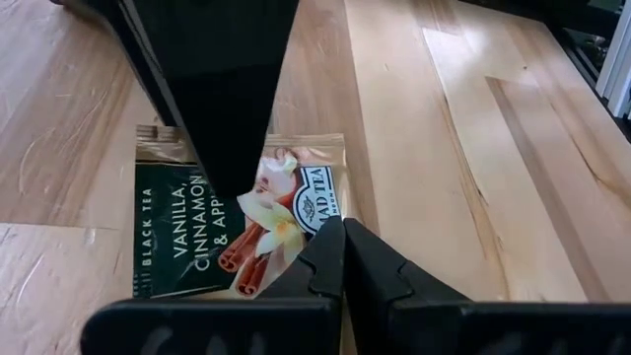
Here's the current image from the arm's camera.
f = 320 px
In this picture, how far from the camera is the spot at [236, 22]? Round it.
The depth is 7 cm.

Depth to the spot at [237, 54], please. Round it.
Roughly 7 cm from the viewpoint.

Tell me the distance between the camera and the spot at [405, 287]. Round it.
I'd say 6 cm.

